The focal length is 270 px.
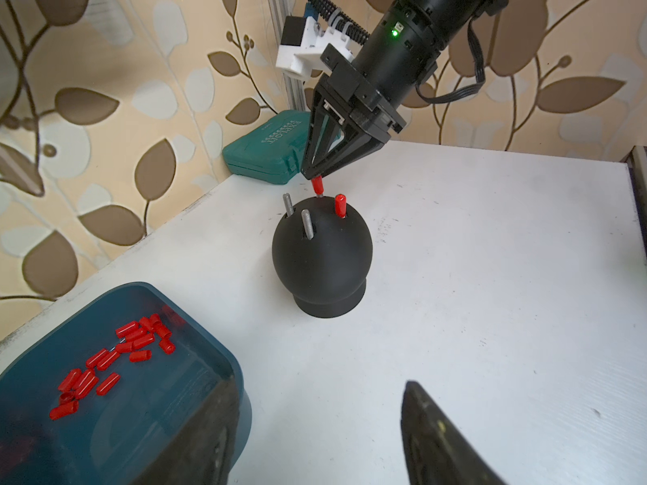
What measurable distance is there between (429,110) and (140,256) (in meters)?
0.663

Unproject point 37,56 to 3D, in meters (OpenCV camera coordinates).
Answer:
(-0.391, -0.238, 0.361)

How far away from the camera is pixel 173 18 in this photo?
486 mm

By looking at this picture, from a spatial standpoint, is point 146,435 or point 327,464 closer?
point 327,464

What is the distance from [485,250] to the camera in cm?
36.2

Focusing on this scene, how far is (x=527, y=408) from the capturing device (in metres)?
0.235

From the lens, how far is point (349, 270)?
0.888 feet

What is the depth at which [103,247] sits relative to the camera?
478 millimetres

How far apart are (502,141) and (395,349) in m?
0.521

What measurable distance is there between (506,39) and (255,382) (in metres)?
0.656

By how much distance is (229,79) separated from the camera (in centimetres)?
60.7

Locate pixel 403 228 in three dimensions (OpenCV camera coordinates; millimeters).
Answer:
(122, -21, 416)

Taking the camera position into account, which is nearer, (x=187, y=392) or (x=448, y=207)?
(x=187, y=392)

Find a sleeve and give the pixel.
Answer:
[316, 185]

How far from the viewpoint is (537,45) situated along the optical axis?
471 millimetres

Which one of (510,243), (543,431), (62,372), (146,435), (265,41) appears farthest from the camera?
(265,41)

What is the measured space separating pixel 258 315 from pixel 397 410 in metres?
0.187

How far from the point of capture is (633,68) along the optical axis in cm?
42.8
